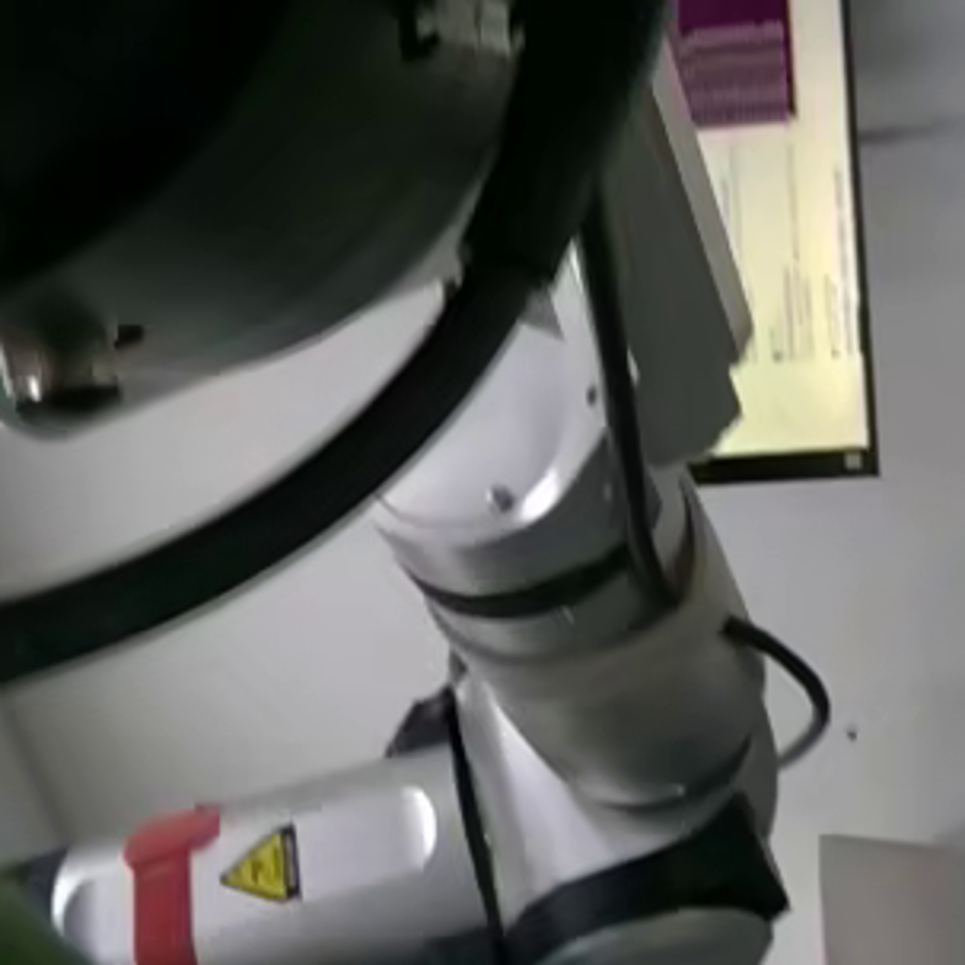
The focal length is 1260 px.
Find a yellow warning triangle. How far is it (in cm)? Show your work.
Pixel: (256, 864)
Edge pixels: (237, 863), (297, 863)
Size in the image = 297 − 237 = 60 px
Physical size ≈ 2.0 cm
Distance from the camera = focal length × physical size / size in the image = 1260 × 2.0 / 60 = 42.0 cm
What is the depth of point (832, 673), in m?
2.734
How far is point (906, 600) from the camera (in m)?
2.611
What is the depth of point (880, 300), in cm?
225.8
